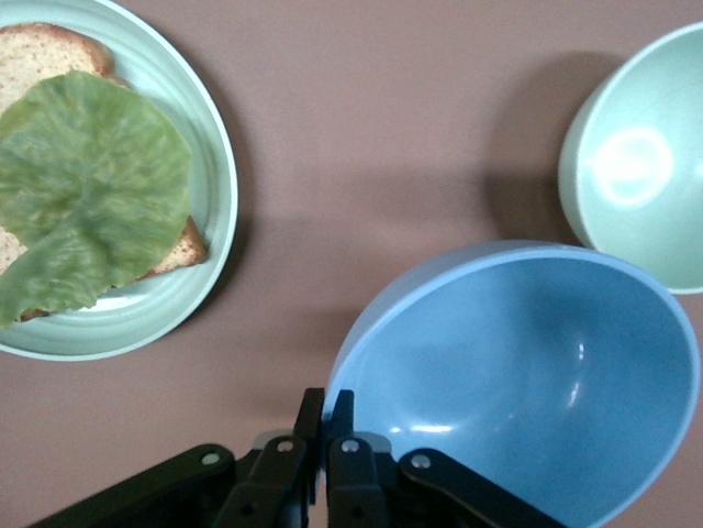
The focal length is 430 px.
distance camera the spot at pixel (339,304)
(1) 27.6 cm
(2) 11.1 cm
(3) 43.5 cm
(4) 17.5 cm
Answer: (1) 27.6 cm
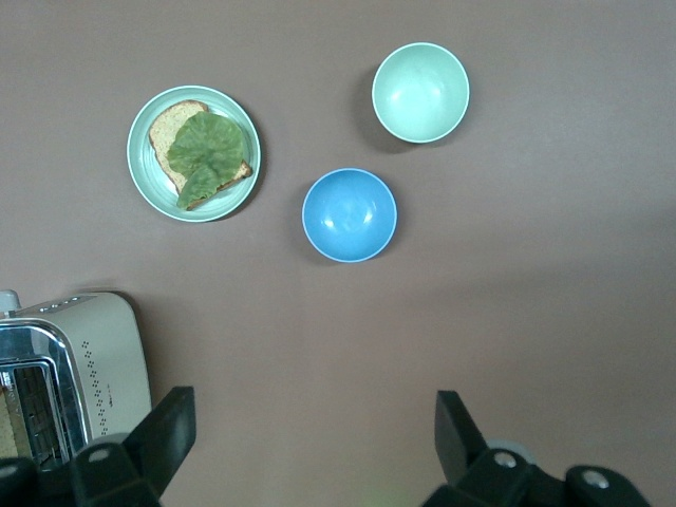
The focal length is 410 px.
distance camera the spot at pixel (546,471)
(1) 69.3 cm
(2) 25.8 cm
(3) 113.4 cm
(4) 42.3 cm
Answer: (1) 69.3 cm
